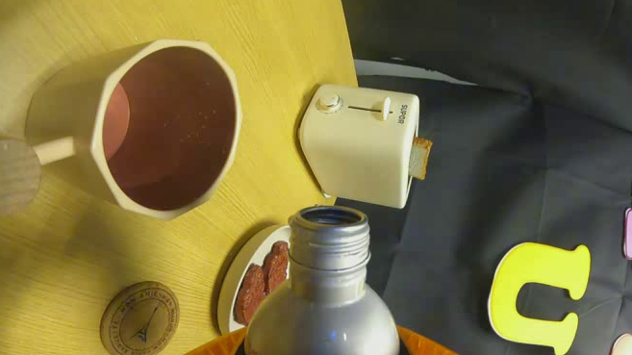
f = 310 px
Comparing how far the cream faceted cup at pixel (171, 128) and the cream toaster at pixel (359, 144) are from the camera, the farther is the cream toaster.
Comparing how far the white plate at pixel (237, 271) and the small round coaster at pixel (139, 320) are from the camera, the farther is the white plate.
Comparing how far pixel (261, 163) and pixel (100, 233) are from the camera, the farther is pixel (261, 163).
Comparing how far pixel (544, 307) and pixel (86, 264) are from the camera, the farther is pixel (544, 307).
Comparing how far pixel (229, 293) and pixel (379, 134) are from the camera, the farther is pixel (379, 134).
